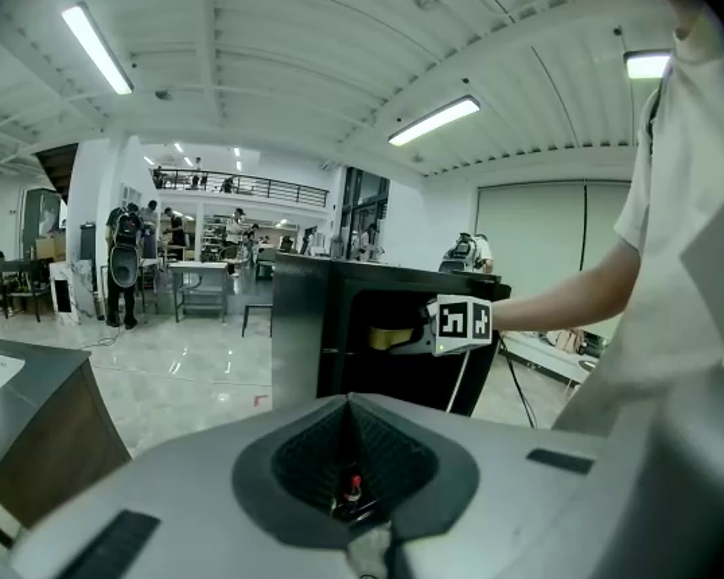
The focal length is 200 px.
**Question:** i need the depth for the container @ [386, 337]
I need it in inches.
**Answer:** around 16.3 in

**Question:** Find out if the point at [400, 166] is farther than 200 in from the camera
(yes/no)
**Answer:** no

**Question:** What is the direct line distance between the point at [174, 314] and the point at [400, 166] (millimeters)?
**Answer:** around 4711 mm

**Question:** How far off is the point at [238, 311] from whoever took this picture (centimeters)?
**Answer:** around 299.4 cm

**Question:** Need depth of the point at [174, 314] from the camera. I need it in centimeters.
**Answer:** around 233.3 cm

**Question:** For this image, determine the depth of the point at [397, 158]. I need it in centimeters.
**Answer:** around 334.6 cm

